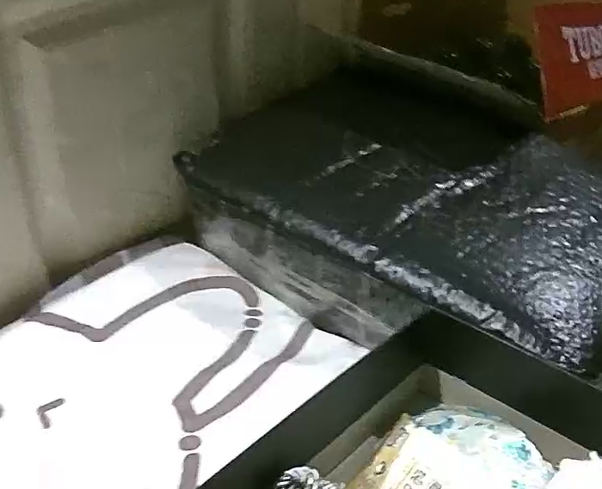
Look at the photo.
(1) depth of the spot at pixel 505,447
Measure in mm.
Solution: 307
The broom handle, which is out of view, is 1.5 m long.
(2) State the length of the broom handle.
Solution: 1.5 m
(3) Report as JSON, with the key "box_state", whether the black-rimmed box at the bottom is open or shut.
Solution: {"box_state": "open"}
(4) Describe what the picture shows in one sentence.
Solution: A shiny black wrapped package lies next to a pale panelled surface, with a white item bearing a grey line drawing at the lower left, a black-rimmed box holding several things at the bottom, and a red label with white lettering at the upper right.
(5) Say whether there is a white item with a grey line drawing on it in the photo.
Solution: Yes, there is.
(6) Tell me how far into the scene the spot at pixel 397,392 sits, measured from the camera. Measure in mm.
Solution: 378
(7) closer one? the spot at pixel 4,108 / the spot at pixel 334,174
Solution: spot at pixel 4,108
(8) Relative to the camera, is the black wrapped cushion at pixel 444,214 nearer than the spot at pixel 390,356?
Solution: No.
